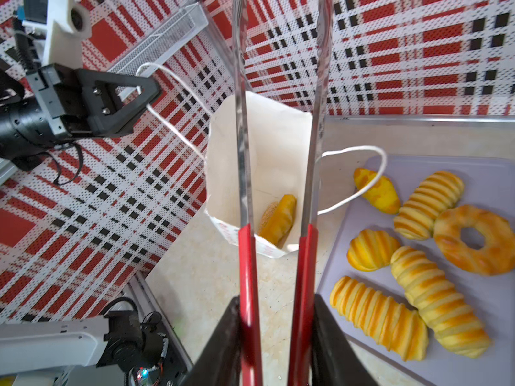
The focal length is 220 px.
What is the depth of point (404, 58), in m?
0.51
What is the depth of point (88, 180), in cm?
60.9
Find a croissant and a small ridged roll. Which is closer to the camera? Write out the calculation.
Croissant: pixel (393, 325), depth ≈ 31.1 cm
Small ridged roll: pixel (447, 316), depth ≈ 28.2 cm
Comparison: 28.2 < 31.1
Closer to the camera: small ridged roll
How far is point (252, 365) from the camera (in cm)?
7.5
